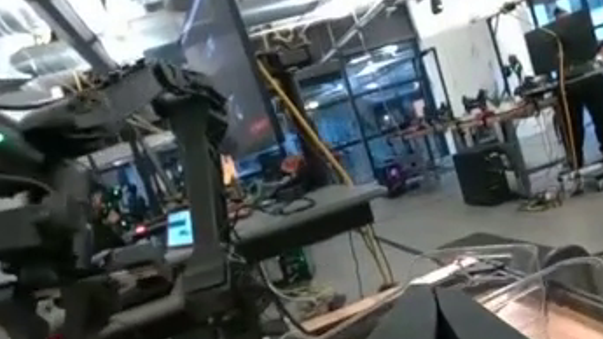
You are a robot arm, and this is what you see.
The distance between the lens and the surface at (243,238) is 1.09 m.
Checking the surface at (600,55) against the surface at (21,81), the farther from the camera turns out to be the surface at (21,81).
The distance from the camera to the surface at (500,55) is 5.01 m.
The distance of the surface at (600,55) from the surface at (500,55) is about 1.02 m.
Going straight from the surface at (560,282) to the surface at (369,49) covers 5.03 m.
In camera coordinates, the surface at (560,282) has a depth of 0.63 m.
